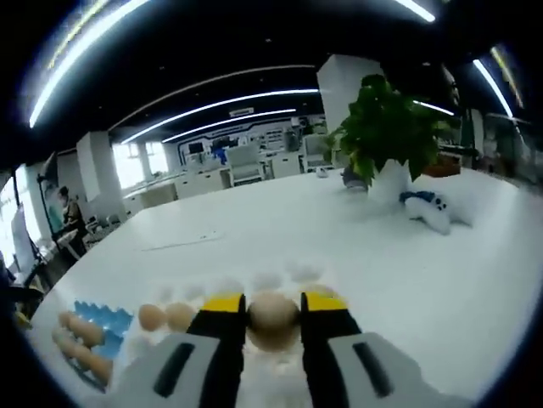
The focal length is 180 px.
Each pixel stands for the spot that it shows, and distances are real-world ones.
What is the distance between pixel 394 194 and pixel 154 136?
692.2cm

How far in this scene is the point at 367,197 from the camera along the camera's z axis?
1.670ft

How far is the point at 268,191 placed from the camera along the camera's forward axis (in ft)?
2.539

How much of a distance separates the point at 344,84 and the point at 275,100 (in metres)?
3.399

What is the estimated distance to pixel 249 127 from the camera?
17.506ft

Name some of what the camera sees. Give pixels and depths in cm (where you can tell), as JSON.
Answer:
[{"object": "brown egg", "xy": [273, 321], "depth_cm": 8.9}, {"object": "large white table", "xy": [407, 280], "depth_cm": 18.7}, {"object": "white tray", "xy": [259, 280], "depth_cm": 22.3}, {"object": "blue tray", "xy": [100, 316]}, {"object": "potted green plant", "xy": [386, 127], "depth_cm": 32.0}]

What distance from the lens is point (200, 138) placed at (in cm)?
535.1

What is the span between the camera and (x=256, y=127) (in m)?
5.372

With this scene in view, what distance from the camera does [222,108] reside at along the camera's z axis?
4.969m

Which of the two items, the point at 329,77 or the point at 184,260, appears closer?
the point at 184,260

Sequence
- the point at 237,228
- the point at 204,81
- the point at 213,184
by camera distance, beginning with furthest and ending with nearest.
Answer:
the point at 204,81
the point at 213,184
the point at 237,228

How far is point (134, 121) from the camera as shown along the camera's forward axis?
11.010ft

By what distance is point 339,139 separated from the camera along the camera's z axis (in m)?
0.480

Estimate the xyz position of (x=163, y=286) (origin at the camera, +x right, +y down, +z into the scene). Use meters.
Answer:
(-0.176, 0.122, 0.225)

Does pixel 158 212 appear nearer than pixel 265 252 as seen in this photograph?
No

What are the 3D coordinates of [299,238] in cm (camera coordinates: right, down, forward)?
(5.4, 5.9, 36.8)

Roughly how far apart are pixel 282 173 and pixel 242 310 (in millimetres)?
2584

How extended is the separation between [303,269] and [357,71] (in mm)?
3455
